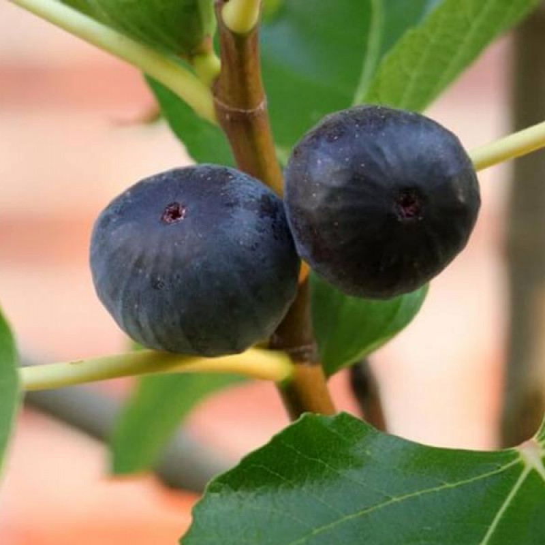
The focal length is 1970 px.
> Give the depth of the green stem at pixel <154, 364> relative to the camera.
1. 0.421 m 2. 0.268 m
1
> How wide does the hand have to open to take the ripe fig at pixel <195, 261>?
1. 0.043 m 2. 0.027 m
1
> Edge to edge, how wide is the green stem at pixel <154, 364>?
0.005 m.
